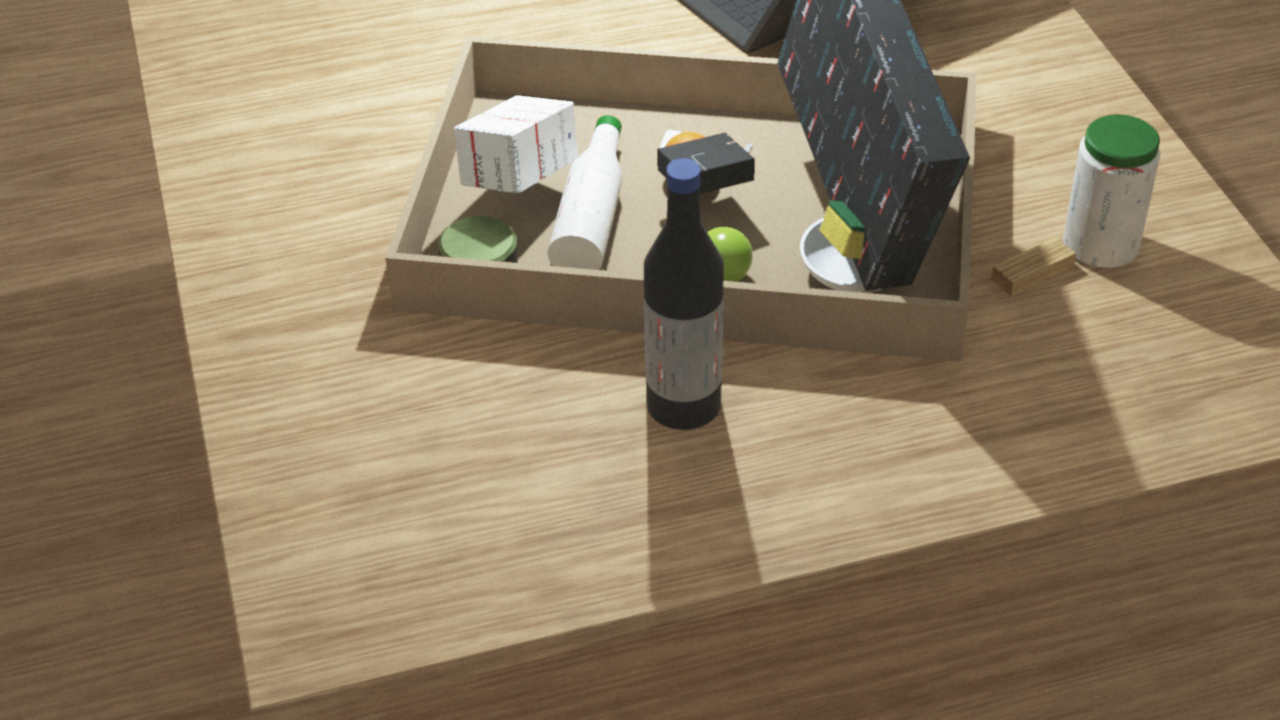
Prompt: Judging from the image, how far is the box near <516, 144> from the bottle near <589, 202>?
Response: 0.3 ft

Prompt: Let me check the distance from the jar near <1112, 190> to the point at <559, 590>.
Response: 2.4 ft

Prompt: Is the jar near <1112, 190> less than 3 ft out from the lens?
Response: No

